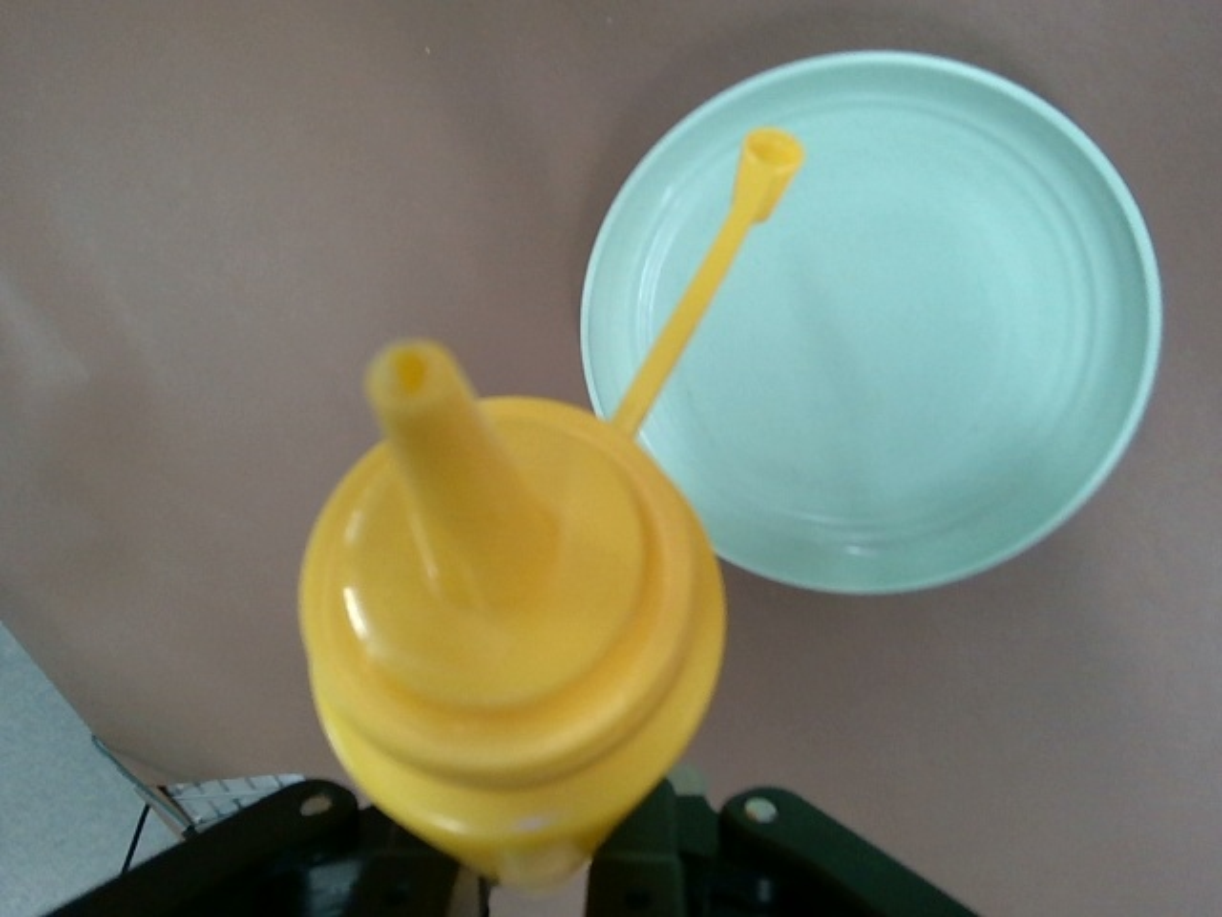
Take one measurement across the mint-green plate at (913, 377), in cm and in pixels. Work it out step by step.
True size: about 20.3 cm
Edges: (699, 108), (1059, 524)
Size in pixels = sqrt((1059 - 699)^2 + (524 - 108)^2) = 550 px
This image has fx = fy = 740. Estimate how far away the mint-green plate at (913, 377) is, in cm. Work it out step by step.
Distance from the camera = focal length * true size / size in pixels = 740 * 20.3 / 550 = 27.3 cm
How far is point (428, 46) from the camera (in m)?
0.299
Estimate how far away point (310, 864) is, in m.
0.103
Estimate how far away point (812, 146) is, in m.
0.258
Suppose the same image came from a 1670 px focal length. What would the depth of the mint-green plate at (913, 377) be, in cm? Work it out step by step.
Distance from the camera = focal length * true size / size in pixels = 1670 * 20.3 / 550 = 61.6 cm
